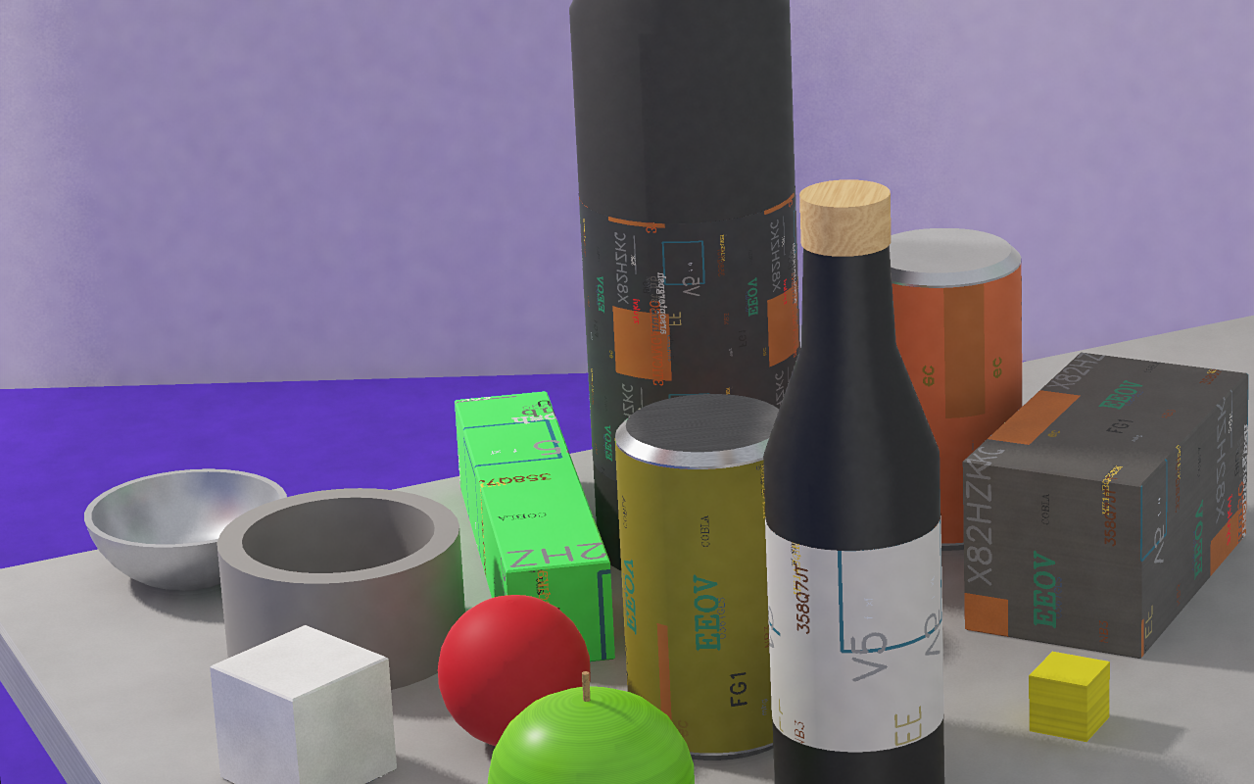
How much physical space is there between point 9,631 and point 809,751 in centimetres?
38.3

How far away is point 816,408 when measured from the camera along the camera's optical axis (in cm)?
117.8

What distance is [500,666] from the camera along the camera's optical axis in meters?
1.28

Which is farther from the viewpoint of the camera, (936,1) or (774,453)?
(936,1)

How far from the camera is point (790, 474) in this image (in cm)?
118.4

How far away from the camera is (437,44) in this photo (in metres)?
4.20

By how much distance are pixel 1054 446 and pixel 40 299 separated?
3.10 m

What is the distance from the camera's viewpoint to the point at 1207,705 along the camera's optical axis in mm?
1322

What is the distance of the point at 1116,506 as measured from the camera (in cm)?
134.3

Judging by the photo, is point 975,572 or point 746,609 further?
point 975,572

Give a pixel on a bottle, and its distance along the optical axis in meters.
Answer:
(852, 521), 1.180 meters

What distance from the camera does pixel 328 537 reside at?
1.43 m

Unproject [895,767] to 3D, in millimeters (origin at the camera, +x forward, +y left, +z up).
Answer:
(1214, -93, -129)

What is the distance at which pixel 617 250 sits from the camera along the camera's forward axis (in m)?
1.41

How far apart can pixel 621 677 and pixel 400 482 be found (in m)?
2.68

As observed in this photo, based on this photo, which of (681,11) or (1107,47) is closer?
(681,11)

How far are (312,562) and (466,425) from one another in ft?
0.37

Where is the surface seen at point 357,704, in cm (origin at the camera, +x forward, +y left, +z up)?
(127.9, 9.8, -11.3)
